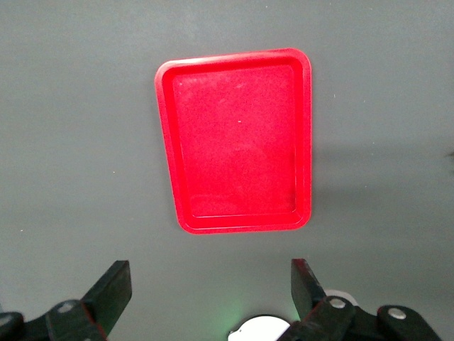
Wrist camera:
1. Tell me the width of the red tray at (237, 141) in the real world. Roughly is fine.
The span of the red tray at (237, 141) from edge to edge is 27 centimetres.
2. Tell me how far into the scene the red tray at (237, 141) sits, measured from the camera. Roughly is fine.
The camera sees the red tray at (237, 141) at a depth of 52 centimetres.
